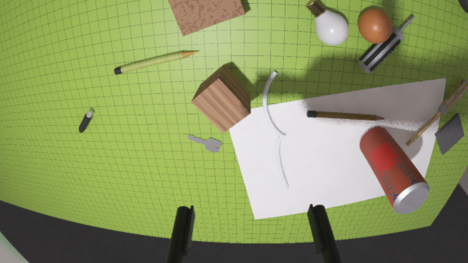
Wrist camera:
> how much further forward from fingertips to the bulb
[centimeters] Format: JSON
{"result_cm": 16.2}
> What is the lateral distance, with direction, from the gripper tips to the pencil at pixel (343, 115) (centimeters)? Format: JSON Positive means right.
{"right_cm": 13.9}
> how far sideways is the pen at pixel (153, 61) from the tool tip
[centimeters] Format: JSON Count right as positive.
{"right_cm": -11.4}
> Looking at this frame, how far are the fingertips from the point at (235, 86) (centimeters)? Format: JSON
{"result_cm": 17.1}
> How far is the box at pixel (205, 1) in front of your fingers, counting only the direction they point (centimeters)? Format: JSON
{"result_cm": 17.5}
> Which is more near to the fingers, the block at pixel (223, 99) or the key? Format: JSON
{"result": "block"}
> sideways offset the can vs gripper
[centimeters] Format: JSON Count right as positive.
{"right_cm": 18.2}
